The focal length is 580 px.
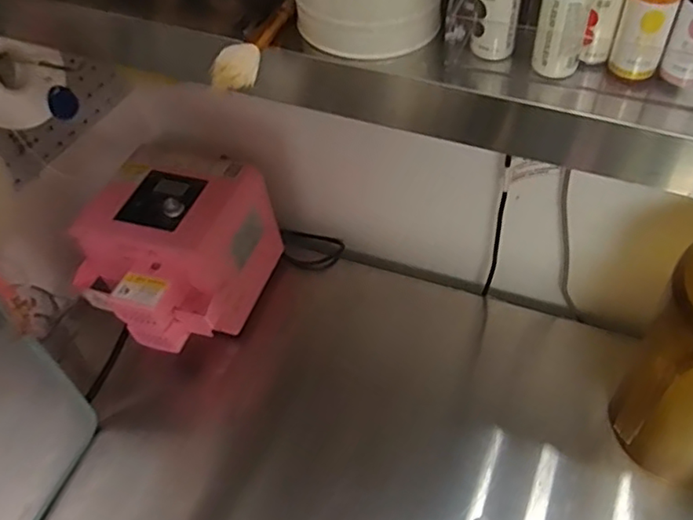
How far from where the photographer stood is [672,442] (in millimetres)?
614

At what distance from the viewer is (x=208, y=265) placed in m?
0.750

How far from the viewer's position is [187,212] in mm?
757

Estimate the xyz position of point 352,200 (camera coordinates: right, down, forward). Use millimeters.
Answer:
(13, -96, 964)

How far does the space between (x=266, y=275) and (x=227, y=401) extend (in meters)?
0.283

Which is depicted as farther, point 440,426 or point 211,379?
point 440,426

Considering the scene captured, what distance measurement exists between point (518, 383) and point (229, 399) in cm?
50.7

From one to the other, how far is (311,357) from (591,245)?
532 millimetres

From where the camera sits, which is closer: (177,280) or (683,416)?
(683,416)

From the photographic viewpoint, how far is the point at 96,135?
2.869 feet

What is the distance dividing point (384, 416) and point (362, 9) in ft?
2.924

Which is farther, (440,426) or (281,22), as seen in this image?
(440,426)

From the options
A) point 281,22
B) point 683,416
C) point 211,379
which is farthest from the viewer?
point 211,379

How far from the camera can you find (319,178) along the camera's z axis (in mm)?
941

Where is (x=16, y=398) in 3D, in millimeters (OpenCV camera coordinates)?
(-337, 144, 640)

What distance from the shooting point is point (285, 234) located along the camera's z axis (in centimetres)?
97.6

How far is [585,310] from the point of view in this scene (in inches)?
33.17

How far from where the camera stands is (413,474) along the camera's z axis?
3.639ft

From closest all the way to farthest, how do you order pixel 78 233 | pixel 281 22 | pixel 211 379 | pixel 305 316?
pixel 281 22 → pixel 78 233 → pixel 211 379 → pixel 305 316

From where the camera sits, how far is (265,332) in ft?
3.318

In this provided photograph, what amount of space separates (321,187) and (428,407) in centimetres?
45.2

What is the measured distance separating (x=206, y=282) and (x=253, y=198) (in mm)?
127

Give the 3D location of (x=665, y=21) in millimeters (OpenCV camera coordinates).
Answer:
(160, -120, 284)
